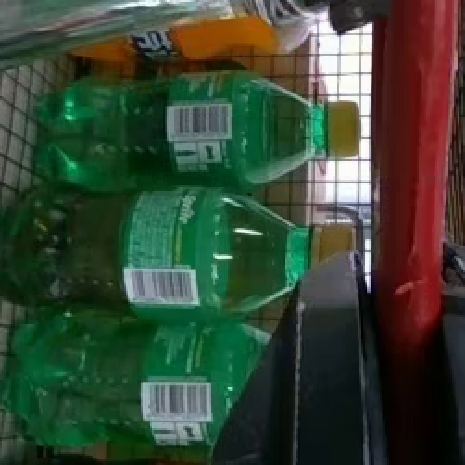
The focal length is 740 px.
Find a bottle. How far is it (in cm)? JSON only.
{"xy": [178, 252], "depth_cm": 31.5}
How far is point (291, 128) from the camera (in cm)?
36.9
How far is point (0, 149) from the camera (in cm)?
33.4
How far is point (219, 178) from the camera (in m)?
0.360
